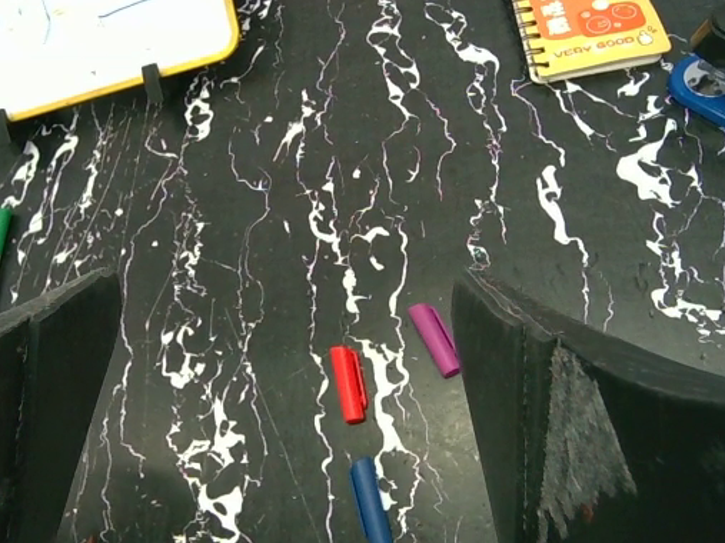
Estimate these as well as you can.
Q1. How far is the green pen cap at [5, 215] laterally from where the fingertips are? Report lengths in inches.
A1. left: 9.6 in

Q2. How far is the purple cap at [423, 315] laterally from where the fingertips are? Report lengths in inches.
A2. right: 2.8 in

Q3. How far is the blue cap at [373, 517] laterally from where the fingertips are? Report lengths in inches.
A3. right: 1.4 in

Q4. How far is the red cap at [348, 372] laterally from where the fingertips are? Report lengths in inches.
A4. right: 1.1 in

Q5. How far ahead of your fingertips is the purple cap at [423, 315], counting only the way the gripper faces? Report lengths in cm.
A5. 7.5 cm

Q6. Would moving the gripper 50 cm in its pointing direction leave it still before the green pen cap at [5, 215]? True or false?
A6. false

